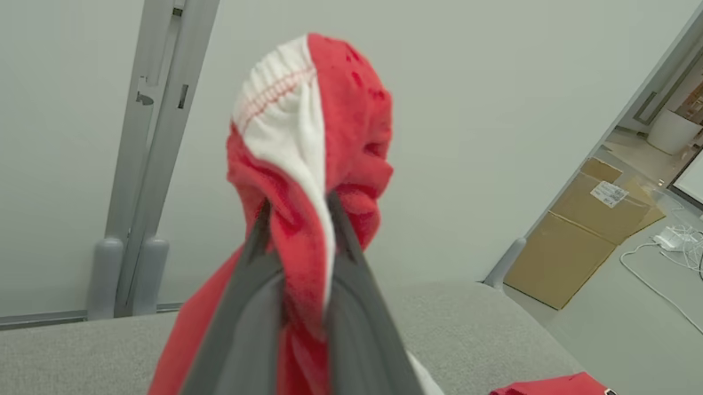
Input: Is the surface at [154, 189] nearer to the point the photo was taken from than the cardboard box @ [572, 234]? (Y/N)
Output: Y
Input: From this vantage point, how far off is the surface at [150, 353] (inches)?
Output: 14.3 inches
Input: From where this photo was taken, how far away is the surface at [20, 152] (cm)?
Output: 46.1 centimeters
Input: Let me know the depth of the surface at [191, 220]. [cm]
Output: 65.7 centimeters
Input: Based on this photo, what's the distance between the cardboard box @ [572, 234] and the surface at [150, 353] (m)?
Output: 1.254 meters
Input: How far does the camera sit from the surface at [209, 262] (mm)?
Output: 732 millimeters
